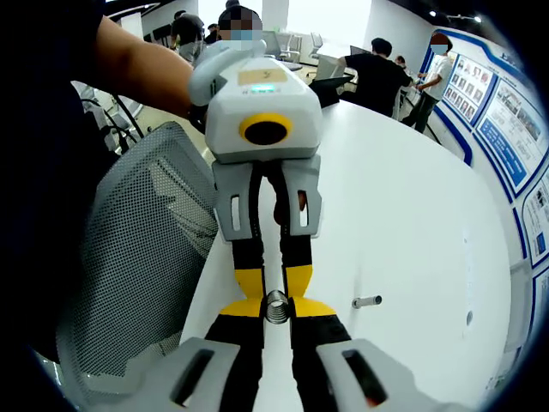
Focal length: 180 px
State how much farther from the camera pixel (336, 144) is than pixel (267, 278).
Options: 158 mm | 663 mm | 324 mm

158 mm

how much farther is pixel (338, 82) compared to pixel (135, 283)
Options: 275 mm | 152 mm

275 mm

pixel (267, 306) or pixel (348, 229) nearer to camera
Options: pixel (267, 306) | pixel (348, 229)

pixel (267, 306)

